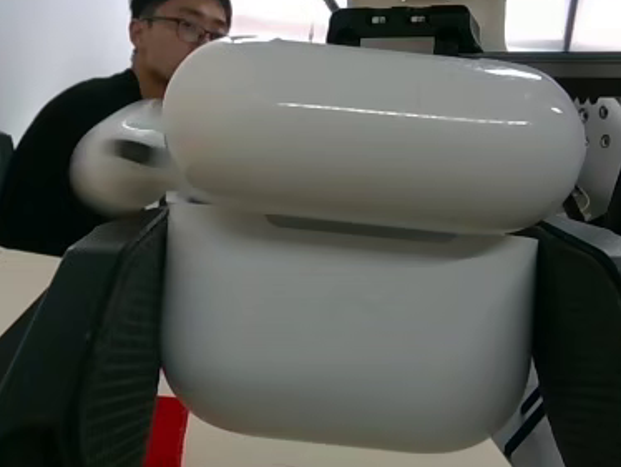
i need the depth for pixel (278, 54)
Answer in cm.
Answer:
About 7.9 cm
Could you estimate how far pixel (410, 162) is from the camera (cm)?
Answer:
About 7.7 cm
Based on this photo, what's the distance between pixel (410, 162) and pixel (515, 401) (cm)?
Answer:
About 3.6 cm
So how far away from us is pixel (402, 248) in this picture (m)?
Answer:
About 0.084 m
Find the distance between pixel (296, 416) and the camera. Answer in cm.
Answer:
About 8.5 cm
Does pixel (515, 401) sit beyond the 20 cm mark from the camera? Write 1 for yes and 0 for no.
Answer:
0
